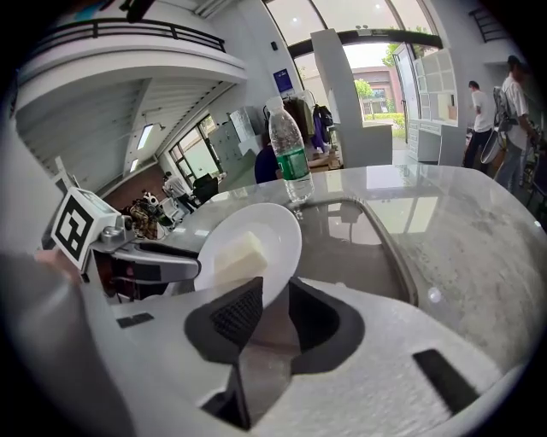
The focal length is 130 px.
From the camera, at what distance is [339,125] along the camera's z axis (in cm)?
122.9

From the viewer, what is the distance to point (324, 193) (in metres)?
0.302

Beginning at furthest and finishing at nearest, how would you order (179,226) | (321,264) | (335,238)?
(179,226) → (335,238) → (321,264)

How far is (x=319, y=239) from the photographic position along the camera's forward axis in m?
0.200

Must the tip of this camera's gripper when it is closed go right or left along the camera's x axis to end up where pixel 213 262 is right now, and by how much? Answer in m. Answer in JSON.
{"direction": "left", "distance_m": 0.079}

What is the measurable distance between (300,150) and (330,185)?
0.143 meters

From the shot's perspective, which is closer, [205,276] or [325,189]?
[205,276]

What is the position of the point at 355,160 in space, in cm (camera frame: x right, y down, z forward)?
(96.5, -61.2, 132.6)

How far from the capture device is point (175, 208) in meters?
3.418

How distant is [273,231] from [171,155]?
6.644 metres

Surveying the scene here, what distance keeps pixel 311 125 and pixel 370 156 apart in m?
1.377

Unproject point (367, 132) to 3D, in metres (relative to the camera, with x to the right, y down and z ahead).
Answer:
(1.020, -0.874, 1.094)

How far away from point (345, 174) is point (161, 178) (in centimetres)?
663.8

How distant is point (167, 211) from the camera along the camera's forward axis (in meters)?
3.080

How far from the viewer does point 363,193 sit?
0.252m

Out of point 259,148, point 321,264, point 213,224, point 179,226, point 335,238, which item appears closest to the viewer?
point 321,264

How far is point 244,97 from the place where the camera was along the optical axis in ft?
7.691

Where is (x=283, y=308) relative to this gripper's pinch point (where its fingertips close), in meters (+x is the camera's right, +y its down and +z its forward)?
(0.017, 0.063, 0.026)

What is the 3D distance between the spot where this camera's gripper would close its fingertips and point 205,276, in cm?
9.5

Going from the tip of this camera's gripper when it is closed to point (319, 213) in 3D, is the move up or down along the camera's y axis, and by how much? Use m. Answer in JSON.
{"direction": "up", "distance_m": 0.049}

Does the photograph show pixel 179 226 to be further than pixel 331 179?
Yes

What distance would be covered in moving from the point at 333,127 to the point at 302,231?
2721 mm

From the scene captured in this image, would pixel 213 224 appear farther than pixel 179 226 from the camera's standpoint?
No

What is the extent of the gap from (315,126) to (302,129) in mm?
251

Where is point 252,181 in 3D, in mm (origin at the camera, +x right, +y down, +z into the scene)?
(-553, -752, 3062)

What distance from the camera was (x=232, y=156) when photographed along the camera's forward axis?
2.943m

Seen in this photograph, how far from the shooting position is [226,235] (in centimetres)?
18.0
